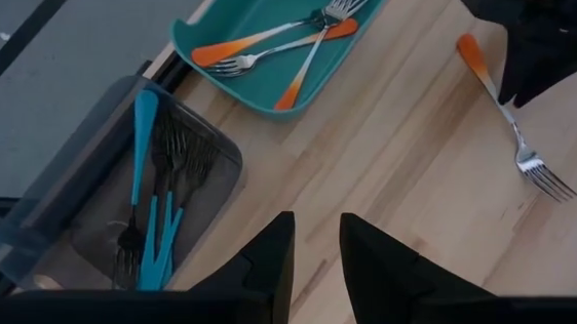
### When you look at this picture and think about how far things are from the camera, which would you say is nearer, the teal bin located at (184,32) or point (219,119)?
the teal bin located at (184,32)

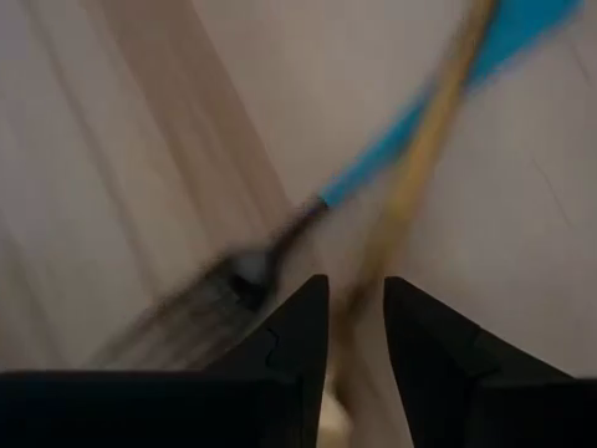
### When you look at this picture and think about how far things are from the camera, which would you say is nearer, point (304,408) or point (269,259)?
point (304,408)

